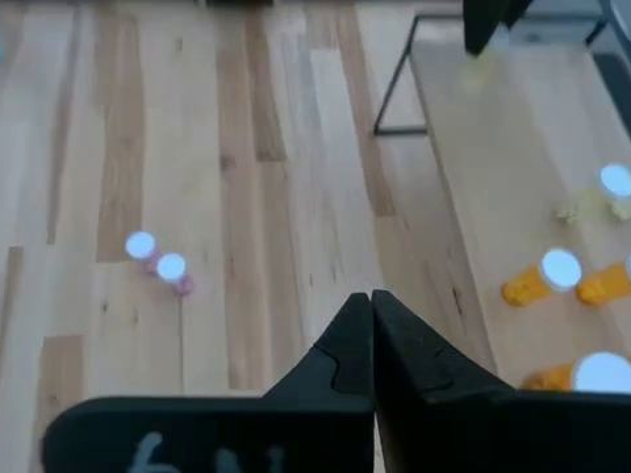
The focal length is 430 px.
### From where this photo was taken, how far away is the white cap seen at (560, 270)?
a: 27.5 cm b: 38.7 cm
a

### What would you say the width of the white cap seen at (560, 270) is?
a: 4.5 cm b: 2.6 cm
b

